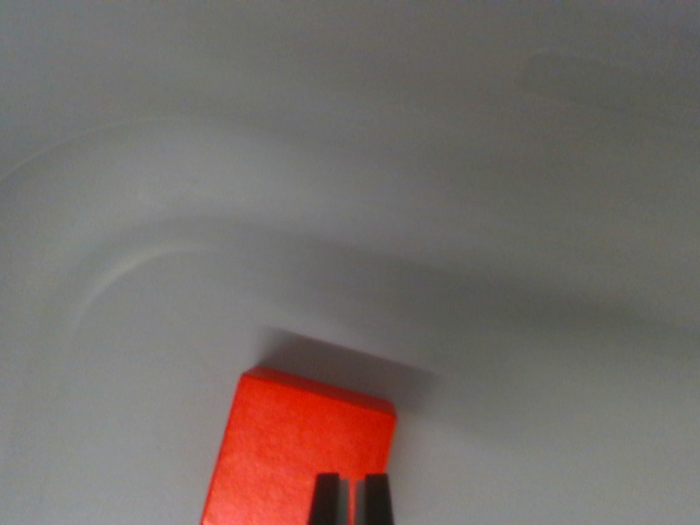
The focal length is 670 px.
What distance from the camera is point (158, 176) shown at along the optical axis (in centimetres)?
19.9

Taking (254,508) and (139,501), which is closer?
(254,508)

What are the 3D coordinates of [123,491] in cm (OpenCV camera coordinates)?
(-7.0, 6.7, 20.2)

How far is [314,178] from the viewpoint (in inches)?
7.81

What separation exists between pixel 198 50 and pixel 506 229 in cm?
10.5

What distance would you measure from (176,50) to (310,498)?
0.437ft

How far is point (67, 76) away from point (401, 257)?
0.368ft

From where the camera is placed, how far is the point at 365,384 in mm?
201

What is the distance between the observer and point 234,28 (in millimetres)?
198

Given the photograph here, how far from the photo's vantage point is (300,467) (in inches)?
7.07

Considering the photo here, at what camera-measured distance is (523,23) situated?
19.6cm

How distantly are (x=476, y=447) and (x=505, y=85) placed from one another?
10.7 cm

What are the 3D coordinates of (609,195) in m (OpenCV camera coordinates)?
(0.074, -0.022, 0.197)

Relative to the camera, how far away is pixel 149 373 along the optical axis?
202 mm

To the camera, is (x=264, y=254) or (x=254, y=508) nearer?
(x=254, y=508)

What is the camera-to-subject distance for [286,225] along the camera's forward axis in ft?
0.656

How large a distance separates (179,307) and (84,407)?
41 millimetres

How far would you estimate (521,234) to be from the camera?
0.198m

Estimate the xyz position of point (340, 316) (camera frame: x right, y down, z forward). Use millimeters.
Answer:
(-4, 14, 201)

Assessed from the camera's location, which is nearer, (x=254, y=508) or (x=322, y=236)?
(x=254, y=508)
